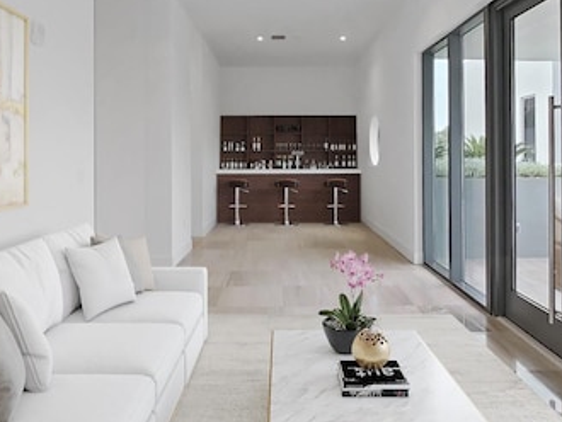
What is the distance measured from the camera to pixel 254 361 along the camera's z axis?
408 centimetres

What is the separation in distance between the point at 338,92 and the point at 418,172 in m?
6.06

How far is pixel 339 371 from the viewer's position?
2.73 meters

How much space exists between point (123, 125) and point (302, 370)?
5.02 metres

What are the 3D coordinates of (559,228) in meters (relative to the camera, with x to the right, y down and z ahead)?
(1.68, 0.10, 4.03)

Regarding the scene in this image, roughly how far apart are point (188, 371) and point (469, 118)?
370 cm

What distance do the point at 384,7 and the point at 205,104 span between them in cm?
371

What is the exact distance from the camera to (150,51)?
7.24 m

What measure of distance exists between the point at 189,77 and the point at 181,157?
1.30 m

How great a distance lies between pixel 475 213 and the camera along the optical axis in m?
5.92

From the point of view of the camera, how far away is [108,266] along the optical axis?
12.2 ft

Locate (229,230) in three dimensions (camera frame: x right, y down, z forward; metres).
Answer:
(-0.88, 0.32, 11.22)

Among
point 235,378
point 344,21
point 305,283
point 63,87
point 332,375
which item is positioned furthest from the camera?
point 344,21

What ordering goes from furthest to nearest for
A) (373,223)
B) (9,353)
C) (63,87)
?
(373,223), (63,87), (9,353)

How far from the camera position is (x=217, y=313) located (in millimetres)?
5274

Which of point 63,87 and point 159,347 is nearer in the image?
point 159,347

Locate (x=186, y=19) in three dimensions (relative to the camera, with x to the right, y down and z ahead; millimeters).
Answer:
(-1230, -2494, 8357)

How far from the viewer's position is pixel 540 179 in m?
4.41

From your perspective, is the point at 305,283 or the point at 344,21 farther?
the point at 344,21

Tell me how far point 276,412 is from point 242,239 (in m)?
7.63

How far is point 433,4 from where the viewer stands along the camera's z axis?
639cm

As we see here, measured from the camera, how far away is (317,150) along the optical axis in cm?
1340

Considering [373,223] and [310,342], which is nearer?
[310,342]
